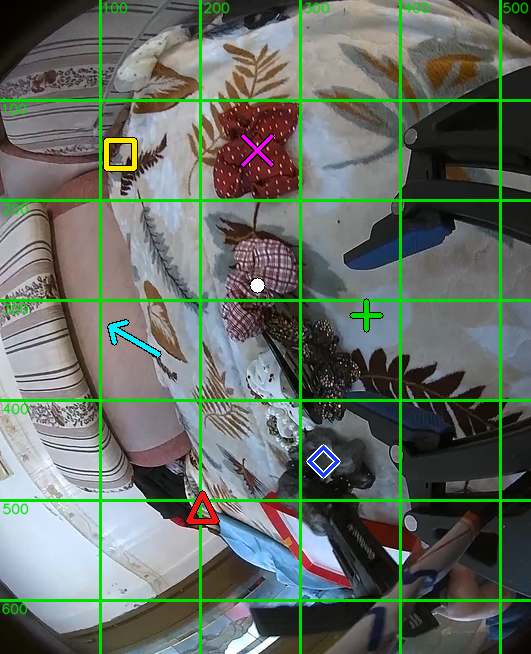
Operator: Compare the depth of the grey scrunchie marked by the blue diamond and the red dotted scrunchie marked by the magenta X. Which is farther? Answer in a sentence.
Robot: Given the grey scrunchie marked by the blue diamond and the red dotted scrunchie marked by the magenta X, the farther one from the lens is the grey scrunchie.
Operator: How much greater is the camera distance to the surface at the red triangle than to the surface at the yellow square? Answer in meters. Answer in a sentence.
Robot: The difference in camera distance, the surface at the red triangle minus the surface at the yellow square, is 0.317 m.
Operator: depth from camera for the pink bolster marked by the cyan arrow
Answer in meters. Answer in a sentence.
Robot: Along the camera's viewing axis, the pink bolster marked by the cyan arrow is 0.467 m out.
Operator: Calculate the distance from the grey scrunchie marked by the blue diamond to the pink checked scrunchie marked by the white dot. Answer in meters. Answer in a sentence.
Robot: The pink checked scrunchie marked by the white dot lies at a distance from the grey scrunchie marked by the blue diamond of about 0.167 m.
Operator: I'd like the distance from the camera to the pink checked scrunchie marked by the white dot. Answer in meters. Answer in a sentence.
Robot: The pink checked scrunchie marked by the white dot is at a depth of 0.184 m.
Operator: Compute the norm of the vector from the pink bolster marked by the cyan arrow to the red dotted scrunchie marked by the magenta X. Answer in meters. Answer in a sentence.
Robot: The distance separating the pink bolster marked by the cyan arrow and the red dotted scrunchie marked by the magenta X is roughly 0.508 m.
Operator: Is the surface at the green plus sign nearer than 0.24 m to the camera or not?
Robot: Yes.
